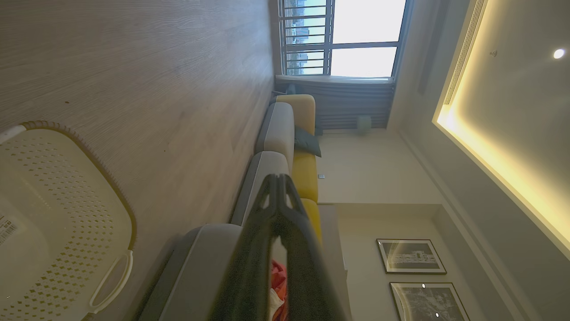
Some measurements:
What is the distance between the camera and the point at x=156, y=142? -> The camera sees the point at x=156, y=142 at a depth of 74.1 cm.
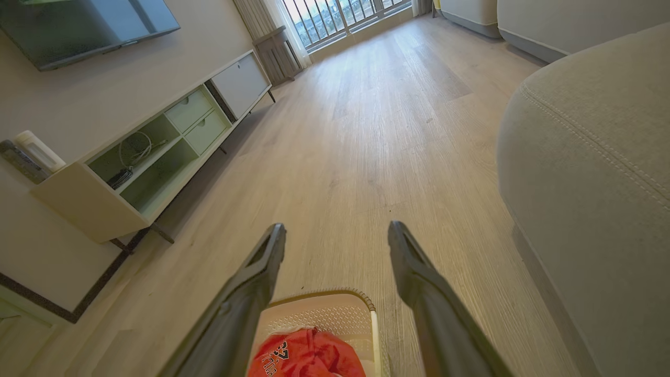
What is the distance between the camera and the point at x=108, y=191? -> The camera sees the point at x=108, y=191 at a depth of 101.9 cm.
